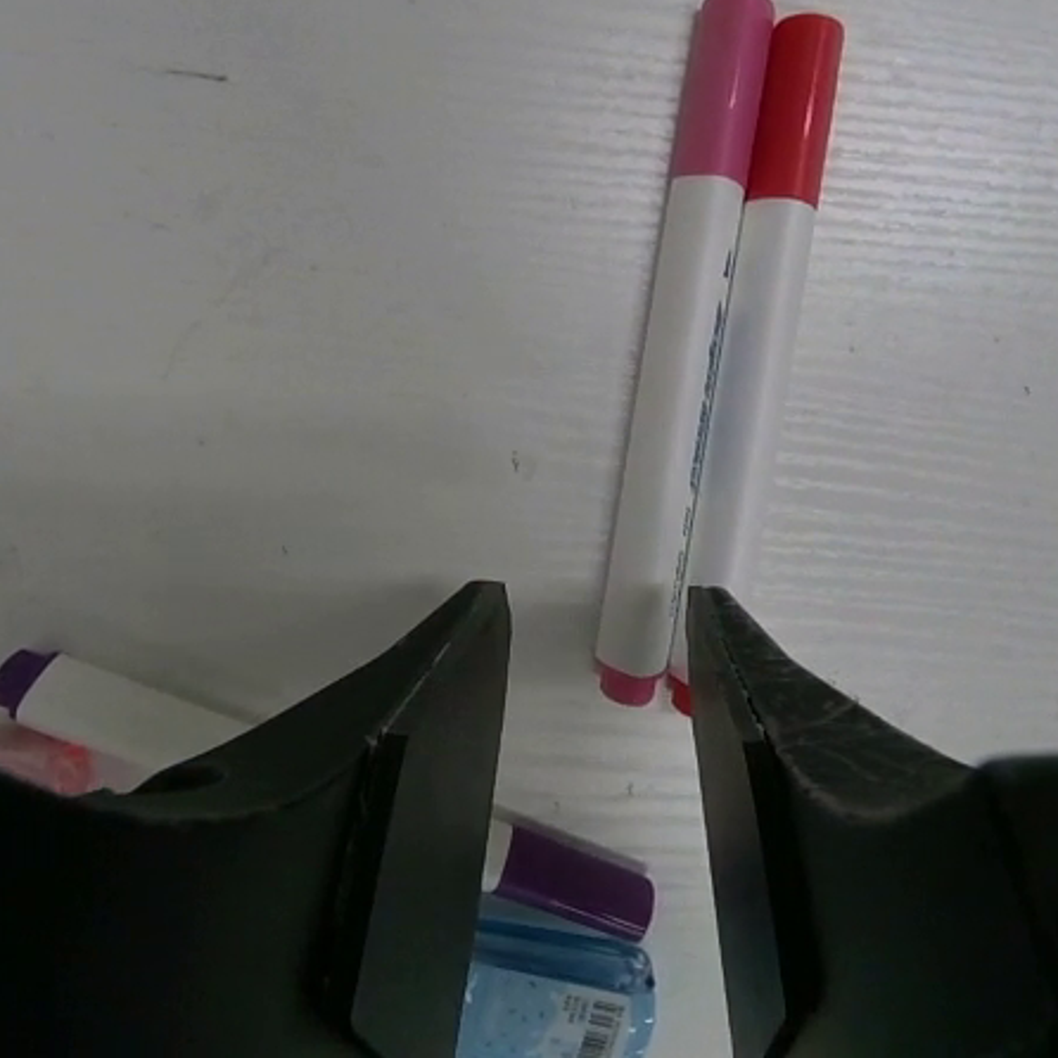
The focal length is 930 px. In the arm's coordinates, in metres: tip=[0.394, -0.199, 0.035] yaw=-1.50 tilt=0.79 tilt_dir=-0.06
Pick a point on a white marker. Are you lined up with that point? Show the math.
White marker: pixel (727, 67)
Where the gripper would land if lowered vertically: (584, 578)
Error right in the image ≈ 0.023 m
Error up in the image ≈ 0.087 m
Image right, in the arm's axes = (cos(yaw), sin(yaw)) = (cos(-1.50), sin(-1.50)) = (0.071, -0.997)
Image up, in the arm's axes = (-sin(yaw), cos(yaw)) = (0.997, 0.071)
Move = error right × image right + error up × image up = 0.023 × (0.071, -0.997) + 0.087 × (0.997, 0.071) = (0.088, -0.017) m
New position = tip + move = (0.394, -0.199) + (0.088, -0.017) = (0.482, -0.216) m
Length of the move = √(0.088² + (-0.017)²) = 0.090 m
Lined up (within 0.02 m)? 0.090 ≥ 0.02, so no
